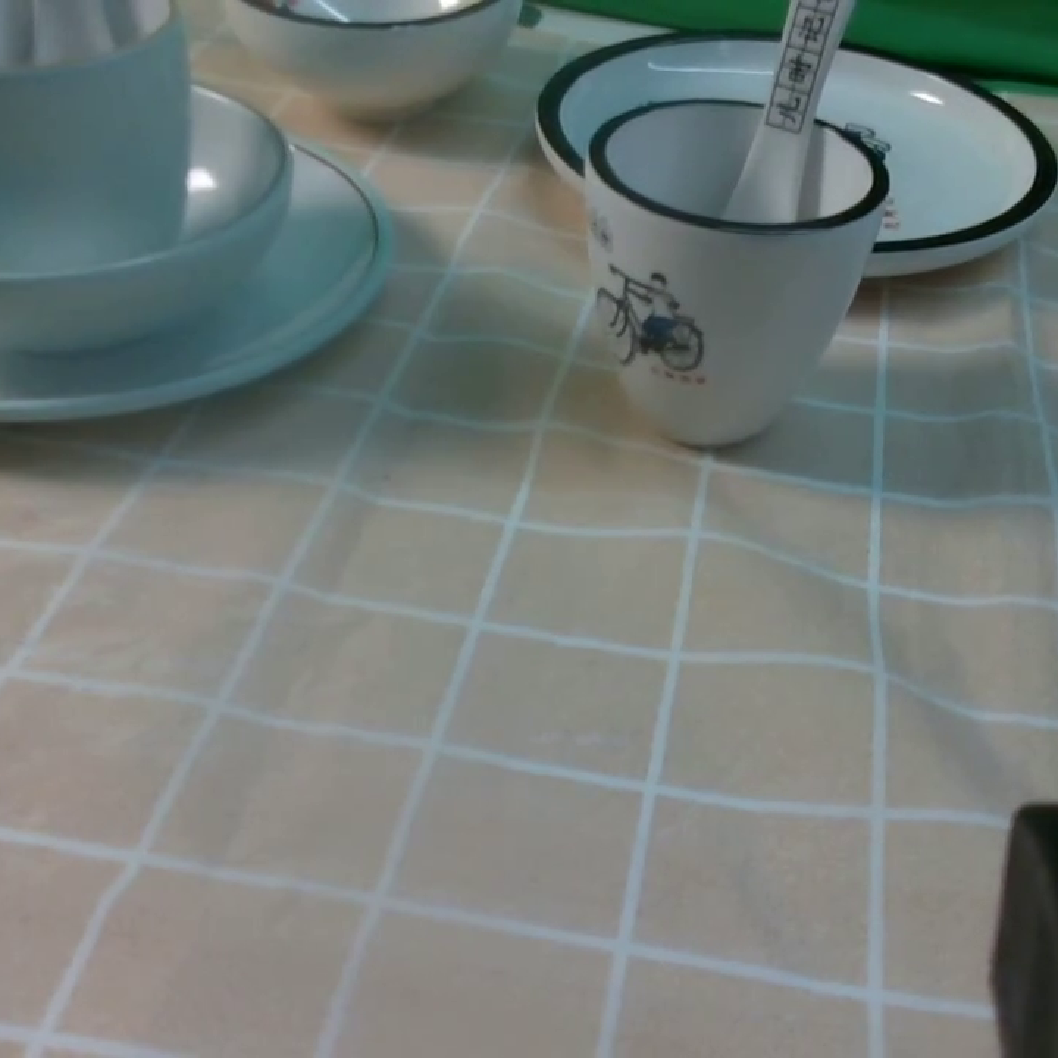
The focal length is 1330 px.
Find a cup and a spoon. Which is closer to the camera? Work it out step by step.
Cup: pixel (722, 291), depth ≈ 32.9 cm
Spoon: pixel (769, 188), depth ≈ 37.0 cm
Depths: 32.9 < 37.0
Answer: cup
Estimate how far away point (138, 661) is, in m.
0.300
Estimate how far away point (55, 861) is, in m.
0.260
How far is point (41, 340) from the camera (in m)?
0.339
